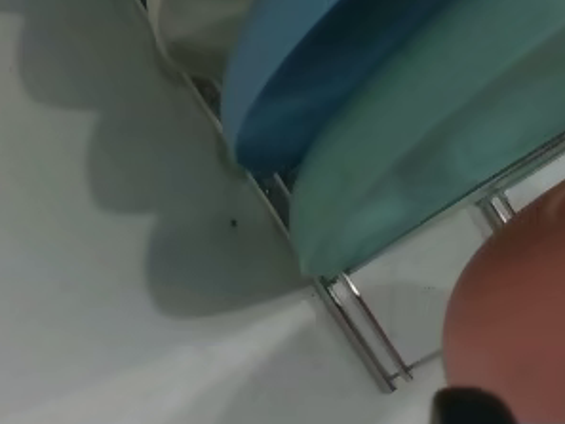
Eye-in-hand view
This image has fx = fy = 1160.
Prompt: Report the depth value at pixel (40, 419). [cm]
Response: 31cm

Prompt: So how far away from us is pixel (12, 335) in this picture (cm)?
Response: 32cm

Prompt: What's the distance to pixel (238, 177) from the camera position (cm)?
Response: 38cm

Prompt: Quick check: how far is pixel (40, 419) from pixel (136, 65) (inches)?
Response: 5in

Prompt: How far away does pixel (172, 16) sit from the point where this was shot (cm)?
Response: 32cm

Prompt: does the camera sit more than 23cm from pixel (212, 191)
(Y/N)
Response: Y

